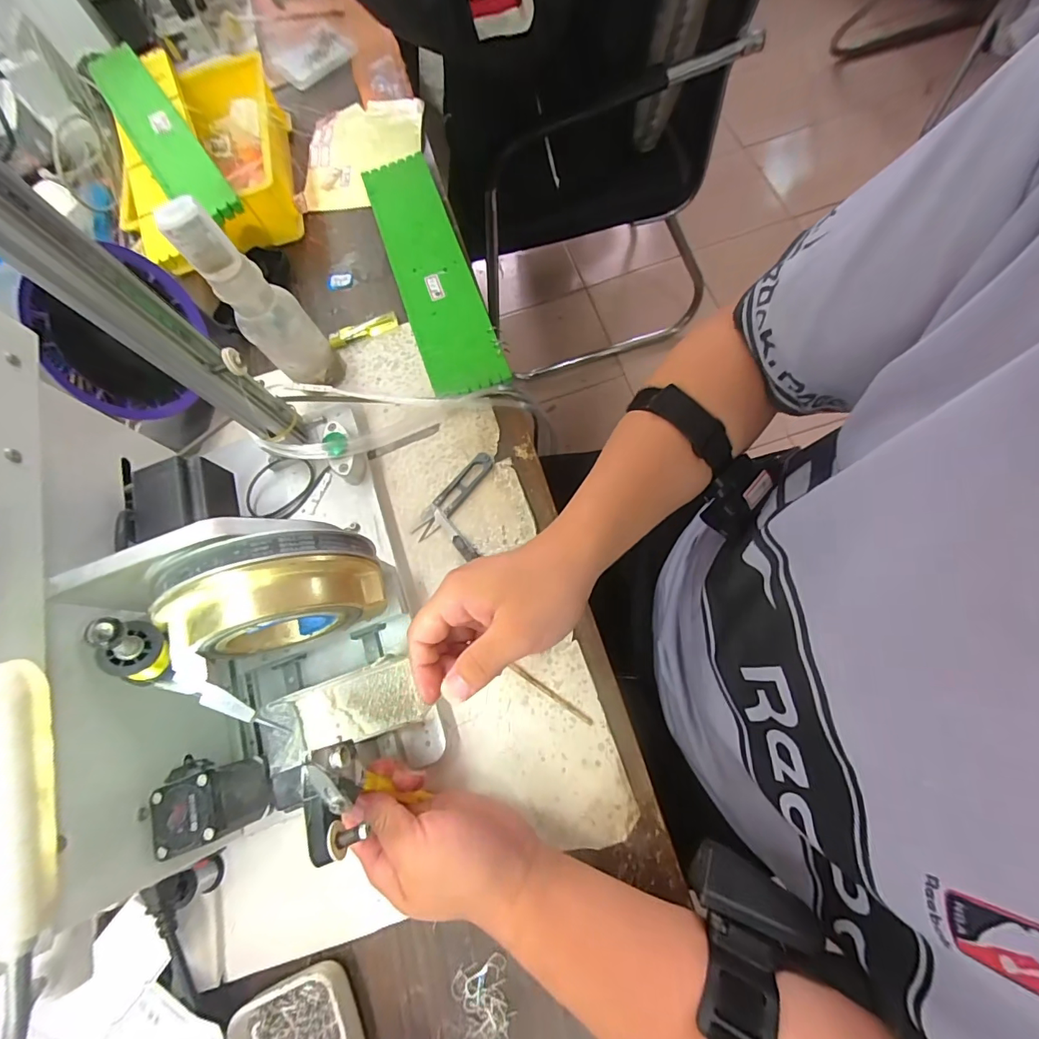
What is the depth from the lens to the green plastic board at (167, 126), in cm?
50.1
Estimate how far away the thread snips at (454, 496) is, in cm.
44.2
